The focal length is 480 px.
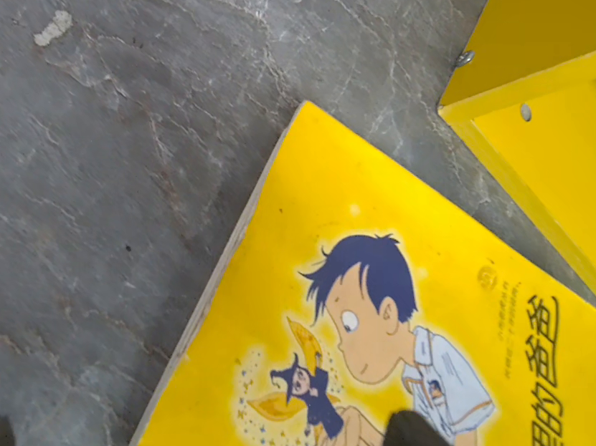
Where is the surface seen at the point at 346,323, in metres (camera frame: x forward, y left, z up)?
(0.196, -0.016, -0.035)

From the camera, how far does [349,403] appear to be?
0.625ft

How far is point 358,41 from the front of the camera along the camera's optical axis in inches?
9.77

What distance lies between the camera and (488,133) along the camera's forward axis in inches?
10.96

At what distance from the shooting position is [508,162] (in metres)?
0.285

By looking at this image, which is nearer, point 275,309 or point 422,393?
point 275,309

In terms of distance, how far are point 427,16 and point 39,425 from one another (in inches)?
10.40

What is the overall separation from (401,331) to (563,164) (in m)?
0.169

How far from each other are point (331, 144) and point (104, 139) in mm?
91

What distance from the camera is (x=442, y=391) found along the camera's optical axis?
0.210 metres

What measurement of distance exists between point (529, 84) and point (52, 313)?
0.728 ft

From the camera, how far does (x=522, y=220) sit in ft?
1.008

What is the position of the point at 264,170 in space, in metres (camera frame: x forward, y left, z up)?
(0.192, 0.014, 0.020)

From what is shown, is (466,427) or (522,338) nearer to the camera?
(466,427)

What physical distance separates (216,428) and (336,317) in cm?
5.9

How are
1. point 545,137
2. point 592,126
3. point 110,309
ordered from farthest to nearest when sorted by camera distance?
point 592,126
point 545,137
point 110,309

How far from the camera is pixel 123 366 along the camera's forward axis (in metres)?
0.165

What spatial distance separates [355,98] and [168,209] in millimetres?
112

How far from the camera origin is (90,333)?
0.521 feet

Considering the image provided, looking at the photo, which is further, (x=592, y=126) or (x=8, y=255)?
(x=592, y=126)

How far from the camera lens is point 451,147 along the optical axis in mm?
279

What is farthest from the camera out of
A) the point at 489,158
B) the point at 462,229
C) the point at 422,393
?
the point at 489,158

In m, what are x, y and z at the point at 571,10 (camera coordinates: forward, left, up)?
(0.249, -0.122, 0.094)
